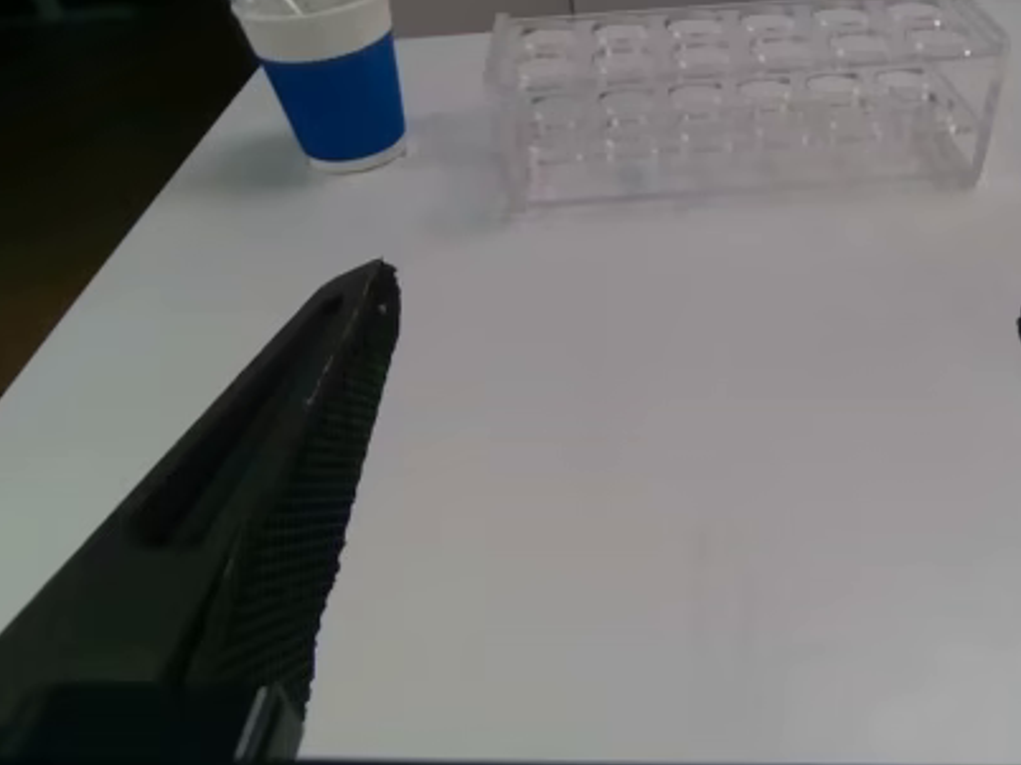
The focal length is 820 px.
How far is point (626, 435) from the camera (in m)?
0.300
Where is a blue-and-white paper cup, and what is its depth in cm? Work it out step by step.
Location: (323, 49)
Edges: (271, 77), (394, 61)
Span in the image = sqrt((394 - 271)**2 + (77 - 61)**2) = 124 px
Real span ~ 6.2 cm
Depth = focal length * real span / span in the image = 820 * 6.2 / 124 = 41.0 cm
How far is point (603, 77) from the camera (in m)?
0.383
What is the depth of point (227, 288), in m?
0.385
